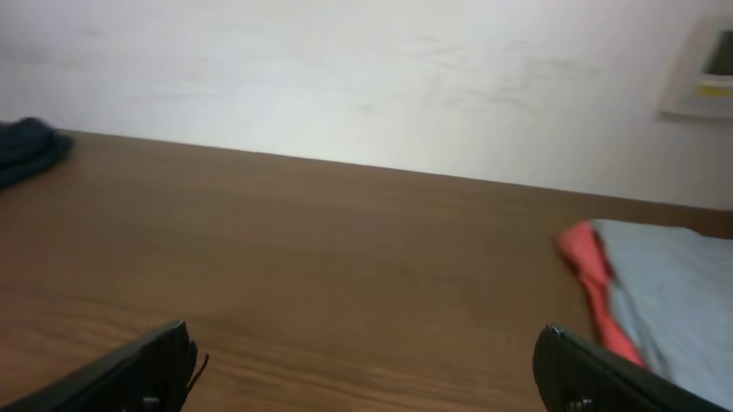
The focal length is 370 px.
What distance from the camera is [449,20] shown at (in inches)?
19.98

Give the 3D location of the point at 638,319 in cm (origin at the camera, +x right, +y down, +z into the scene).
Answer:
(24.2, 10.1, 32.3)

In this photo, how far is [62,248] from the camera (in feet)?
1.262

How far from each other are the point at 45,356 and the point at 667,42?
0.743 meters

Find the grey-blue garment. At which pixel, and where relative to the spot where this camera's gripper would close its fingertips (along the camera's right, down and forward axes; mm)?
(687, 303), offset (298, 56, 243)

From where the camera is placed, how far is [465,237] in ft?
1.493

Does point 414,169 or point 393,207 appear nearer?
point 393,207

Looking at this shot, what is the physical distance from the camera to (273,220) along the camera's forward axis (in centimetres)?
46.1

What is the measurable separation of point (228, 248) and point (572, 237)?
391 millimetres

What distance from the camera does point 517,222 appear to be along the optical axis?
0.495 m

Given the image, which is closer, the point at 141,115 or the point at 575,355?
the point at 575,355

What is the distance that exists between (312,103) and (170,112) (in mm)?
256

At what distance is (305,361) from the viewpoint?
28.6 cm

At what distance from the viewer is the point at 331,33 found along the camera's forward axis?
0.538 meters

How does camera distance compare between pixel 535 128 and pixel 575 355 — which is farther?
pixel 535 128

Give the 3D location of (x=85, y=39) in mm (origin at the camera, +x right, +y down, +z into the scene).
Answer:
(-452, -269, 598)

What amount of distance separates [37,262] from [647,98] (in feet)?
2.515

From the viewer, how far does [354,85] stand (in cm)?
57.0

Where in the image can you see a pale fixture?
[704, 69]
